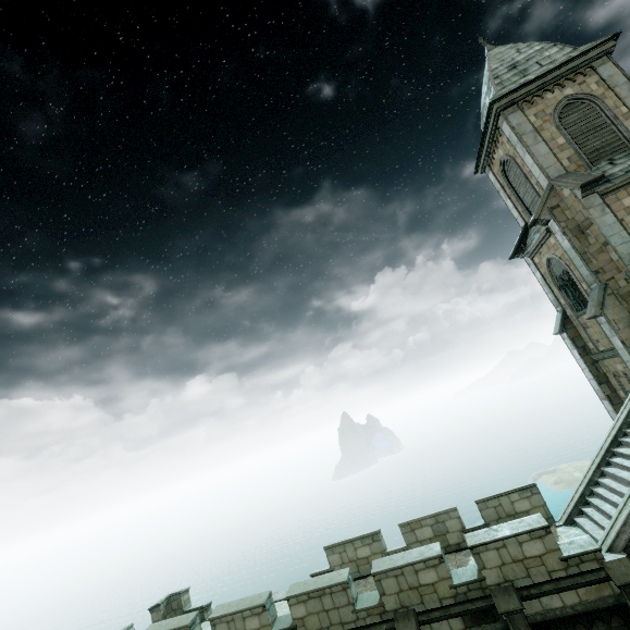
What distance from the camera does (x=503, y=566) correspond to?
380 inches

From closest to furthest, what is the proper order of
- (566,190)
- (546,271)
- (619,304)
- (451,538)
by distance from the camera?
1. (451,538)
2. (619,304)
3. (566,190)
4. (546,271)

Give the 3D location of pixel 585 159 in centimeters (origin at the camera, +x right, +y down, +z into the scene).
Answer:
(1197, -686, 1573)

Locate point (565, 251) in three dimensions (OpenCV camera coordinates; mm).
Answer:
(11219, -2812, 15884)

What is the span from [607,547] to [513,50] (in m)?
23.0

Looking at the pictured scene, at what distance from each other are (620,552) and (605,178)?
13.6 meters

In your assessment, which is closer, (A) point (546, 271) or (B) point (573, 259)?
(B) point (573, 259)

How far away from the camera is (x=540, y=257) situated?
1844cm

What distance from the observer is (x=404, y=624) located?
979 cm

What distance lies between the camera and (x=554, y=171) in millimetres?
16049

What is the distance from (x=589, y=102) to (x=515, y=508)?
58.9ft

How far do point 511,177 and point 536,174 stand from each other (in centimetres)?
271

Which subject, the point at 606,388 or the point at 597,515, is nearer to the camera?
the point at 597,515

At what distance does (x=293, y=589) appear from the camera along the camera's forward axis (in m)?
11.3

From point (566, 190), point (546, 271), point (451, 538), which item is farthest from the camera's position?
point (546, 271)

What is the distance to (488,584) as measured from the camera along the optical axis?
9.69 m

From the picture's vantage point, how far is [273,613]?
11.5 meters

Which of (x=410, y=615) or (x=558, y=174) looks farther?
(x=558, y=174)

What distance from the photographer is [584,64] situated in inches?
650

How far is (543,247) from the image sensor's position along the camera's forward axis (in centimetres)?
1768

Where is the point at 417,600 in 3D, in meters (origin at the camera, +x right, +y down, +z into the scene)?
(2.97, 8.31, 10.07)

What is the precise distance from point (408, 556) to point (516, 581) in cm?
286

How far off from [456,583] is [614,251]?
44.2 ft
